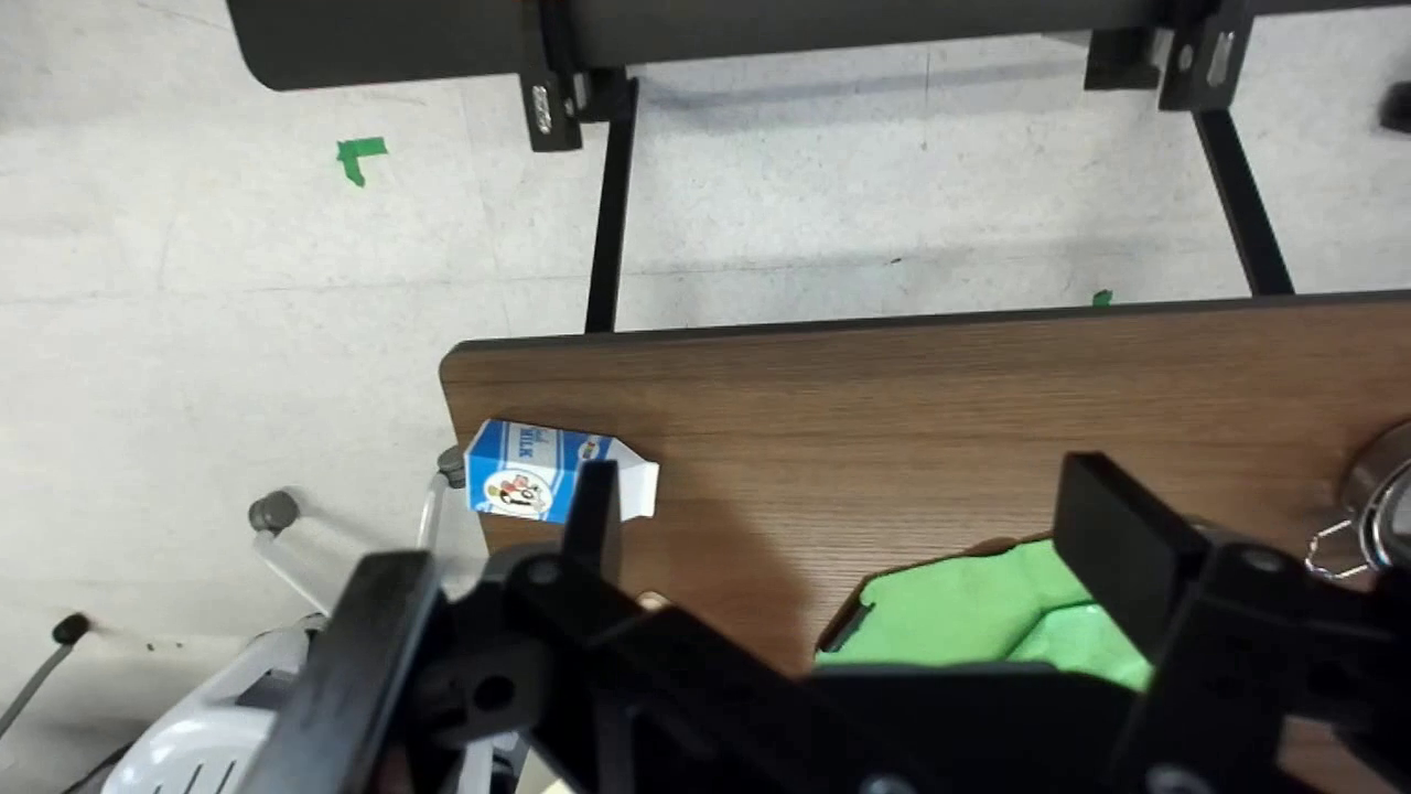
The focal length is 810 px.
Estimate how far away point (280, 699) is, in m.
0.936
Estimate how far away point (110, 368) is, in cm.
149.3
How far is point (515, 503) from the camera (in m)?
0.473
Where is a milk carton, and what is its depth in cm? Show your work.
Position in the image: (529, 469)
Opposite edges: (552, 524), (566, 431)
Apparent size = sqrt((566 - 552)**2 + (524 - 431)**2) = 94 px
Physical size ~ 5.5 cm
Depth = focal length * physical size / apparent size = 810 * 5.5 / 94 = 47.4 cm
